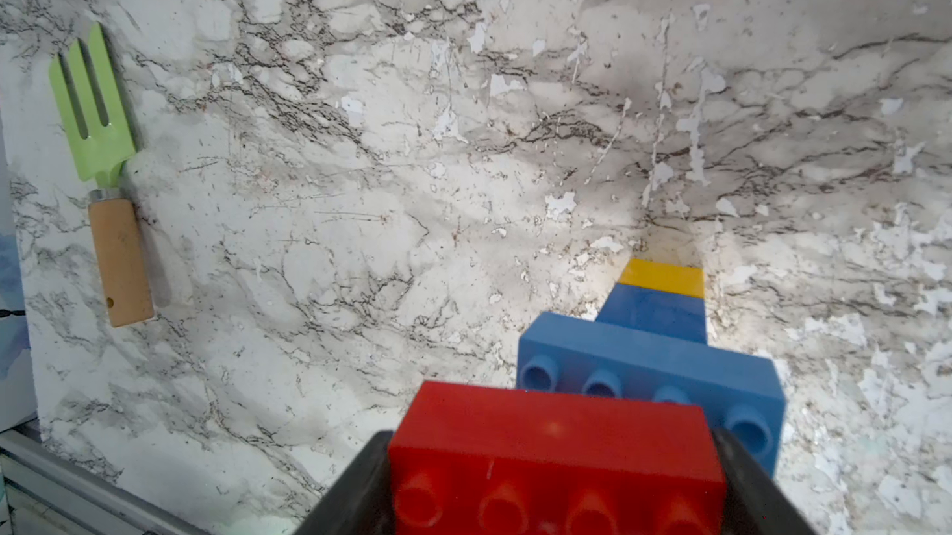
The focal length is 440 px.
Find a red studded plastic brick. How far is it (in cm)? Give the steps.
Pixel: (556, 493)
Endpoints: (391, 485), (720, 515)
Size in the image = sqrt((720 - 391)**2 + (515 - 485)**2) = 330 px
True size ~ 5.3 cm
Depth = focal length * true size / size in the image = 440 * 5.3 / 330 = 7.1 cm
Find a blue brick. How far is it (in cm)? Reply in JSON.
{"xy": [595, 358], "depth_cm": 9.9}
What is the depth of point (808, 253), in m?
0.176
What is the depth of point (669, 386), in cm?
9.4
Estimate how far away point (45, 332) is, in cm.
37.5
